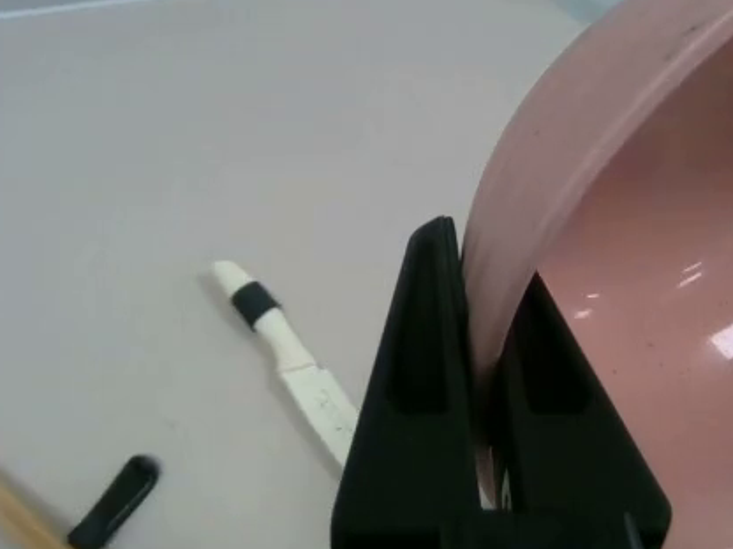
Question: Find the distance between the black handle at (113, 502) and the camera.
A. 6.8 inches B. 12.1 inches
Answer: B

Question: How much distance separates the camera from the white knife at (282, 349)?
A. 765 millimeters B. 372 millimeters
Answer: B

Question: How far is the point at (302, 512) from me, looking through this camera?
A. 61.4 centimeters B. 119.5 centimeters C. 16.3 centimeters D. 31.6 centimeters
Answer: D

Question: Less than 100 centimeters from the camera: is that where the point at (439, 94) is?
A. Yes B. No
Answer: A

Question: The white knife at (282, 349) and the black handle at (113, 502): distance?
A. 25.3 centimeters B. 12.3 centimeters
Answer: B

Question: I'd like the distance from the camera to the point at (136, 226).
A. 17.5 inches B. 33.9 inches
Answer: A

